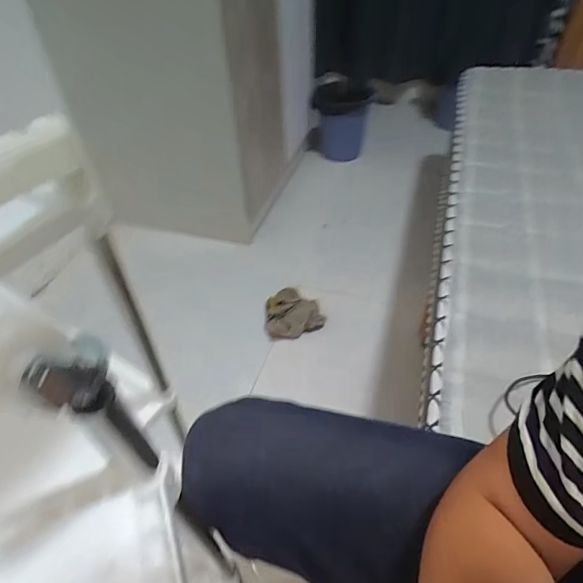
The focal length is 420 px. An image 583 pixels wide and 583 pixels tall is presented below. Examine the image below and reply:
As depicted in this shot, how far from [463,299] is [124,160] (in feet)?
3.742

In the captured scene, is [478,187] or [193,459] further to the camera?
[478,187]

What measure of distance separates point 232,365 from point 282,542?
105.8 centimetres

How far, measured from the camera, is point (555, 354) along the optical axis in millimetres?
612

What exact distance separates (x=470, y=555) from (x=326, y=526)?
12.0 cm

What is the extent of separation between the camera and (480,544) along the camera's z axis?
0.892 feet

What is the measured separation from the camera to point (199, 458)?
1.220ft

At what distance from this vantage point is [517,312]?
25.81 inches

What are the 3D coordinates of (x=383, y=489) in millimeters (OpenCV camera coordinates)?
(75, 161, 342)

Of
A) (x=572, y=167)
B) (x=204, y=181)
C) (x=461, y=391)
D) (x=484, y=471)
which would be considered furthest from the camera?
(x=204, y=181)

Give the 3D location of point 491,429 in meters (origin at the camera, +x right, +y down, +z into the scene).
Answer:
(0.255, 0.176, 0.536)

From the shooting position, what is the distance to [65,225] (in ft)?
1.067

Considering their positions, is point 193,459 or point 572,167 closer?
point 193,459

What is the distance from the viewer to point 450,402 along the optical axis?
0.563m

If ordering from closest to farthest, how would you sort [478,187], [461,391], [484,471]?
[484,471]
[461,391]
[478,187]

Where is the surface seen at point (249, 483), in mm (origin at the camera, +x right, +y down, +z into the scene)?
(-36, 164, 360)

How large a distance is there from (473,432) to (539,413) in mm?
293

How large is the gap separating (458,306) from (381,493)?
40.3cm

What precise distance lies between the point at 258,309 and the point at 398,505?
1.215 meters

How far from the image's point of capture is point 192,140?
1072 mm

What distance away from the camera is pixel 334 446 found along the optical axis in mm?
358

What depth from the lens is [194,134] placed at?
3.408 ft

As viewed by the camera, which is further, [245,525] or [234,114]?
[234,114]
